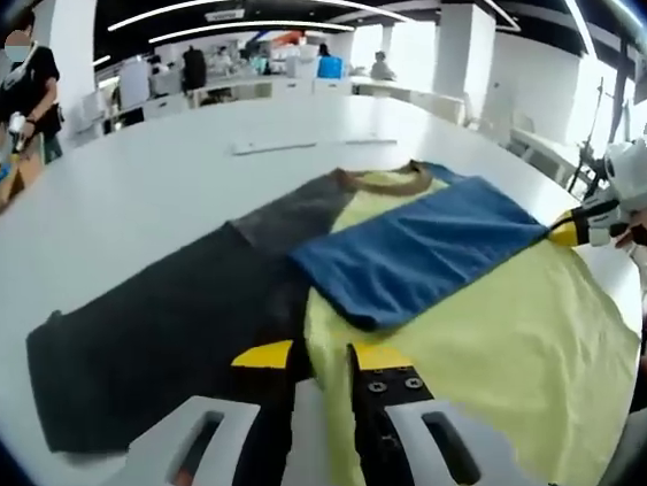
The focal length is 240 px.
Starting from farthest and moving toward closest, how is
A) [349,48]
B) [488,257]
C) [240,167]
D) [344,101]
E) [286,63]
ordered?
[349,48] > [286,63] > [344,101] > [240,167] > [488,257]

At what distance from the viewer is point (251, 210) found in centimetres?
21.9

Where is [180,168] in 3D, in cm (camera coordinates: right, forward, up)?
(-20.4, 29.6, 10.7)

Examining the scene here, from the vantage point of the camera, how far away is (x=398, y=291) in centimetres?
15.2

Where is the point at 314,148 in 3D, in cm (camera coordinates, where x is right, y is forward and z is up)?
(-1.4, 35.1, 14.3)

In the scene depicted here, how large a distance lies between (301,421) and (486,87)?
5.108 m

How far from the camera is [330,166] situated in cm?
30.3

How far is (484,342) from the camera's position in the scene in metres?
0.124

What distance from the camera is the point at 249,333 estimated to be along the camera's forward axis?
12.6cm

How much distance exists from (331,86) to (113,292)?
2.394m

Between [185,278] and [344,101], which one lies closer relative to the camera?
[185,278]

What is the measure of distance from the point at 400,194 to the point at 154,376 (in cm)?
26.6

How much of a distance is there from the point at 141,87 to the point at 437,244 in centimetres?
233.6

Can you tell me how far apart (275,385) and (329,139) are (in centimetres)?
38.4

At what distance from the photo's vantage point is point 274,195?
0.240 meters

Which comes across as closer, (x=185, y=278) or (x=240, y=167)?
(x=185, y=278)

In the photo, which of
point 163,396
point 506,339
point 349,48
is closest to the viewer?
point 163,396

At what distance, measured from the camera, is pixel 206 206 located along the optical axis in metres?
0.222

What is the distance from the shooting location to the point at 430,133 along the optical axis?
0.508 meters

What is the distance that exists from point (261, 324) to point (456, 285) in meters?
0.137

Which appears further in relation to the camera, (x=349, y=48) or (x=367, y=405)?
(x=349, y=48)

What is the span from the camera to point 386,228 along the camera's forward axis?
0.202 meters

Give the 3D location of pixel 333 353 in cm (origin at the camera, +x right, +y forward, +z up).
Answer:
(0.6, 11.8, -5.7)
